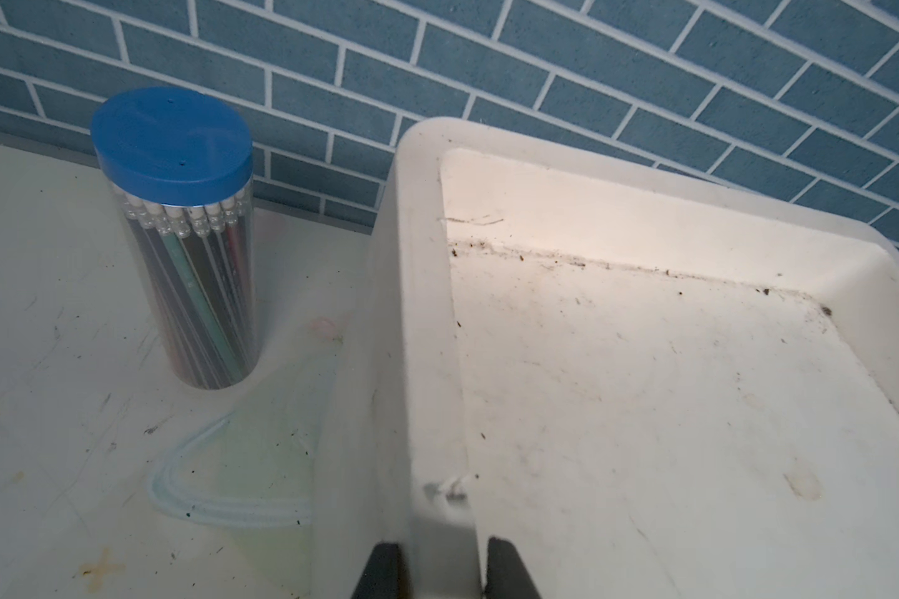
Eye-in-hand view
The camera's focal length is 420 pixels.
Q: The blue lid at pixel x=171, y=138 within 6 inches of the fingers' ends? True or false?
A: False.
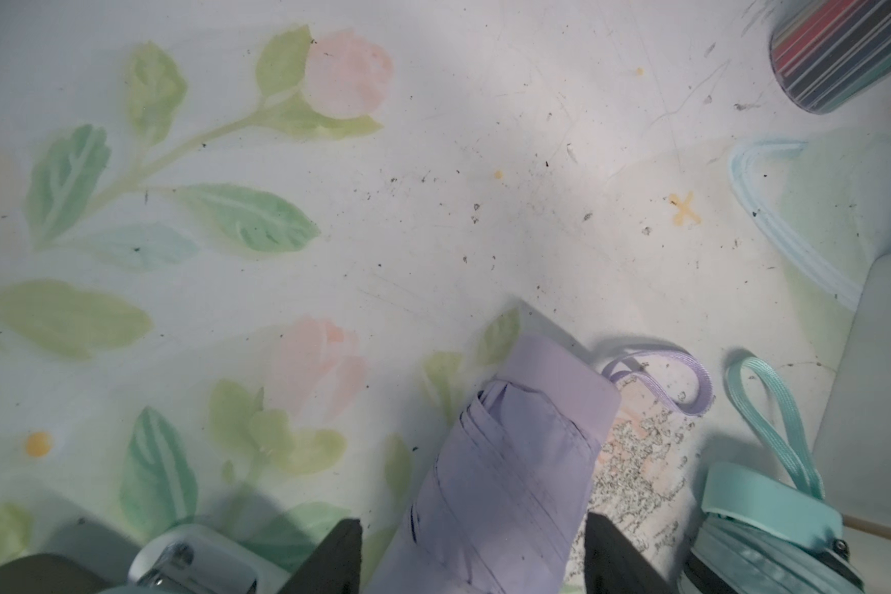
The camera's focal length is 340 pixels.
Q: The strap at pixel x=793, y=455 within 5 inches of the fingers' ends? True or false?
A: False.
